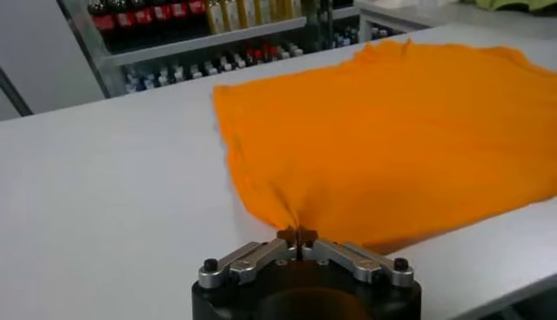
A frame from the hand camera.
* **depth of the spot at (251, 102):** 506 mm
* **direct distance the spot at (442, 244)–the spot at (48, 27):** 1283 mm
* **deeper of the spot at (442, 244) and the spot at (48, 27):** the spot at (48, 27)
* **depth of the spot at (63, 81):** 1054 mm
